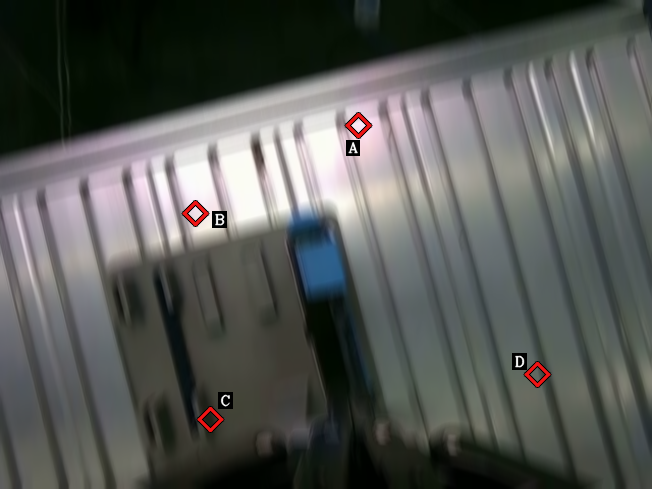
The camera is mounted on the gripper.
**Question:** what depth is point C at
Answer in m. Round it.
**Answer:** 0.34

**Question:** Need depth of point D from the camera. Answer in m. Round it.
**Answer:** 0.36

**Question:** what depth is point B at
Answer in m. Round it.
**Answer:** 0.36

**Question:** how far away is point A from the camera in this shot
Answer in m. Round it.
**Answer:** 0.37

